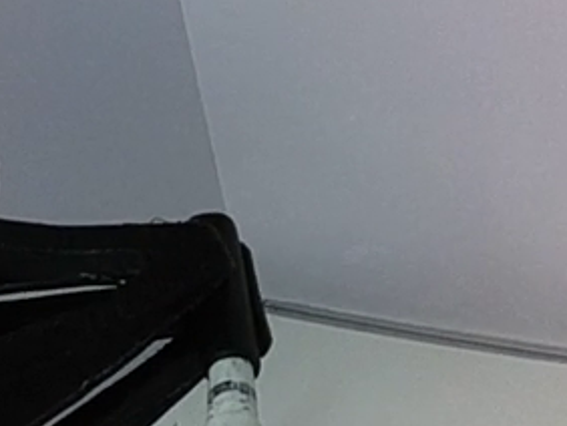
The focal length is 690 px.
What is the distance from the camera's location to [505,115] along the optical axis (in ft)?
1.871

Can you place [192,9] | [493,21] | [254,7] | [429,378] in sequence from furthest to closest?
1. [192,9]
2. [254,7]
3. [429,378]
4. [493,21]

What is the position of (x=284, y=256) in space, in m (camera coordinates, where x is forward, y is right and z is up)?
(0.791, 0.001, -0.049)

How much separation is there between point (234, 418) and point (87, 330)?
32mm

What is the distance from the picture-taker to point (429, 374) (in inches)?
24.07

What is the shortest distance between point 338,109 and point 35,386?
1.892ft

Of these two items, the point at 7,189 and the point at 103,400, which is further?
the point at 7,189

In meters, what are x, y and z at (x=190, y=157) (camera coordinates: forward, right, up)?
(0.771, -0.105, 0.062)

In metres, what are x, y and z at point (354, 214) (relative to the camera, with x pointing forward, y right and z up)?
(0.705, 0.073, -0.001)

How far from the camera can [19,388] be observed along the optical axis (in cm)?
11.1

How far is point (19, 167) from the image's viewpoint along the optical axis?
0.582m

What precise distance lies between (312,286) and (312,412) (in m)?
0.209

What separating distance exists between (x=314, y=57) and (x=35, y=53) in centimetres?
26.4

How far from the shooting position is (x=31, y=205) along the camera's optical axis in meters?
0.596

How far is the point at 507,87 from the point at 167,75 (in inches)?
14.15

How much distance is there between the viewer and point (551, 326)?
624 mm

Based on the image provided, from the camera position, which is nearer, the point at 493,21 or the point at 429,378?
the point at 493,21

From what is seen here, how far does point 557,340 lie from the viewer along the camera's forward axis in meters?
0.627

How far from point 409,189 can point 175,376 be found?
0.540 m

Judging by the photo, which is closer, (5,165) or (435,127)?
(5,165)

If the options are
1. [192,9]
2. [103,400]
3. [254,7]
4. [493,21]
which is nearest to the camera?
[103,400]

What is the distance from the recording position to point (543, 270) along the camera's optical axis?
0.607m

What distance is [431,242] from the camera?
666mm
